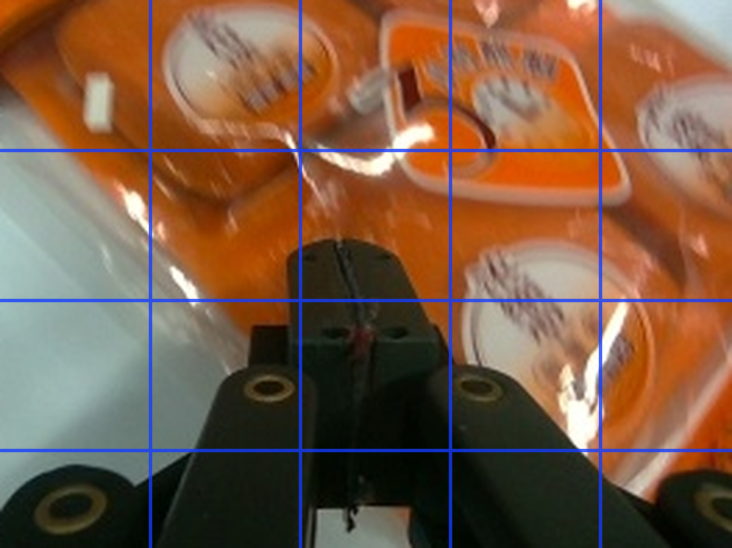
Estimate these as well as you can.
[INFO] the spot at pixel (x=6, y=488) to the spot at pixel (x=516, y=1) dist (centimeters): 16
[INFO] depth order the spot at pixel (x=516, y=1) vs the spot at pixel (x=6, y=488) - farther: spot at pixel (x=516, y=1)
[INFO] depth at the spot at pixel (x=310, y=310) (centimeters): 8
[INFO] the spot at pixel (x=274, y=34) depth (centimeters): 13
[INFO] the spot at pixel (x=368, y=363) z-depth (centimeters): 8
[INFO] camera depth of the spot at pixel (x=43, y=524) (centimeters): 5
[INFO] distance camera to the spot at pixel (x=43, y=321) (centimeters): 11
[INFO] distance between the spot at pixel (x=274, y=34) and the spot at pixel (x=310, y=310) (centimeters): 8
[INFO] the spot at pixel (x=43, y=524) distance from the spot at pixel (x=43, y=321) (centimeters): 7
